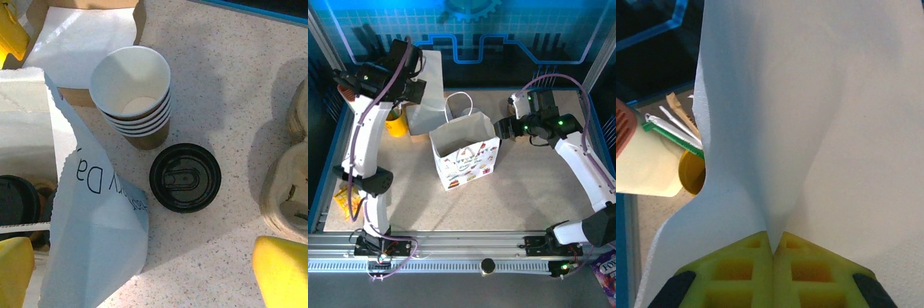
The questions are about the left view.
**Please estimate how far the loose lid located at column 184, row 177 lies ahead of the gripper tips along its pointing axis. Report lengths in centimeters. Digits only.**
22

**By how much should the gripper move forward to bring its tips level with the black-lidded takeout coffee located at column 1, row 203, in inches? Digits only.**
6

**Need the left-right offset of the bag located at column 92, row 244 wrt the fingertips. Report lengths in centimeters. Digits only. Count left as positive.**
3

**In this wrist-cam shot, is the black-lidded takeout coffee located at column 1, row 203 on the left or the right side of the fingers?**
left

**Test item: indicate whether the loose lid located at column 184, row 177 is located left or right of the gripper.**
right

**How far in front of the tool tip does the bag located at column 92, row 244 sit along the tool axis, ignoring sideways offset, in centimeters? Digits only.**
5

